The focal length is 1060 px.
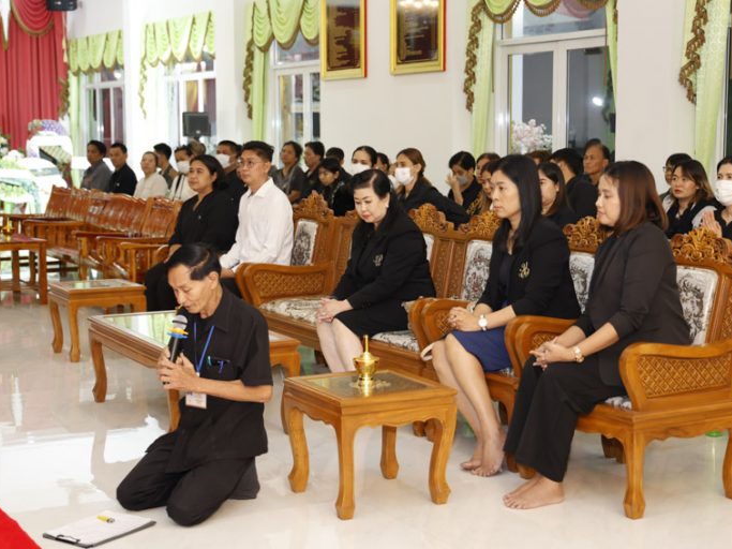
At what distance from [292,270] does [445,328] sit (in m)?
1.78

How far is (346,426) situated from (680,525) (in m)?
1.26

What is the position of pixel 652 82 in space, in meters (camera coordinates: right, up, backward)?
(2.08, 1.40, -7.74)

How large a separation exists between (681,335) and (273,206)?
313cm

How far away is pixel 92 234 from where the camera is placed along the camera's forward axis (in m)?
9.22

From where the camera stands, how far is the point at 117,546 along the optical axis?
3621 millimetres

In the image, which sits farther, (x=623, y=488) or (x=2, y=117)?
(x=2, y=117)

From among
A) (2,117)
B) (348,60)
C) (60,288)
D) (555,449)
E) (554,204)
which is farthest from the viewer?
(2,117)

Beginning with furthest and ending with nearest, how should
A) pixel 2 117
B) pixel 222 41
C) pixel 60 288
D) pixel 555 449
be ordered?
pixel 2 117, pixel 222 41, pixel 60 288, pixel 555 449

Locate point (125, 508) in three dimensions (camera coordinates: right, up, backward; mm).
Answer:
(-903, -880, -3984)

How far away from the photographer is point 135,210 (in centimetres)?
977

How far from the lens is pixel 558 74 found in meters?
9.42

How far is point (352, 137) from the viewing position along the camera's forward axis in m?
11.2

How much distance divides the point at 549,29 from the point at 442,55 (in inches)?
40.0

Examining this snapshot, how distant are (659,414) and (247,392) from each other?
1528 millimetres

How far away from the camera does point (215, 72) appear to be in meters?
14.2

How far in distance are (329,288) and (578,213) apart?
5.54 feet

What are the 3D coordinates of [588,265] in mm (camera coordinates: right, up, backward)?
(1015, 41, -4848)

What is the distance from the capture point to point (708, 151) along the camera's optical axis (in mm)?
7521

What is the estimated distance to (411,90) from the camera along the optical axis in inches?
405

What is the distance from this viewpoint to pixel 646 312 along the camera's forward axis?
13.2 feet

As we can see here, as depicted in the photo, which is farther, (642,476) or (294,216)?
(294,216)

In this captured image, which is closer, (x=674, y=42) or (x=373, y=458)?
(x=373, y=458)
